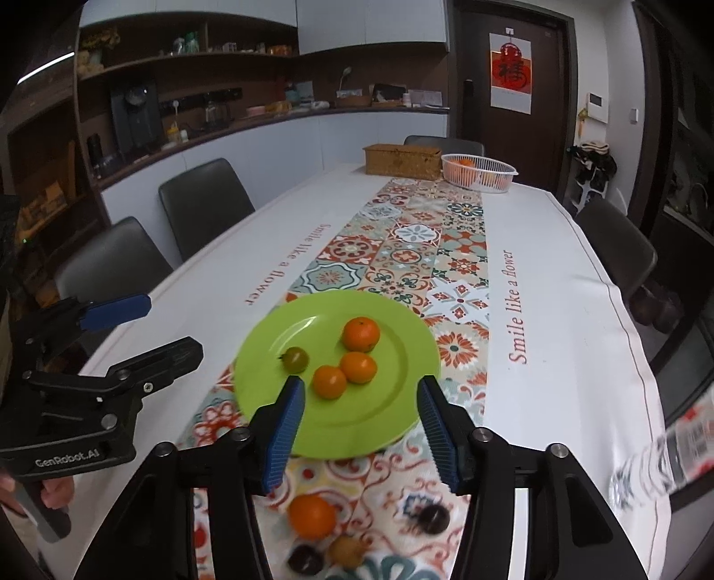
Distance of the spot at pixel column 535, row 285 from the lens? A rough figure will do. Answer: 0.39 m.
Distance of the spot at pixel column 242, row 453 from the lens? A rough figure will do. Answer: 0.07 m.
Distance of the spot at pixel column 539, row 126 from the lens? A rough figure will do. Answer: 1.46 m.
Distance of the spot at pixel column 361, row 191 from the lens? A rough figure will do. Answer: 0.75 m.
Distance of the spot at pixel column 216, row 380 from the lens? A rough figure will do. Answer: 0.29 m.
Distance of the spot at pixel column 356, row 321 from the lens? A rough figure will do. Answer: 0.30 m.
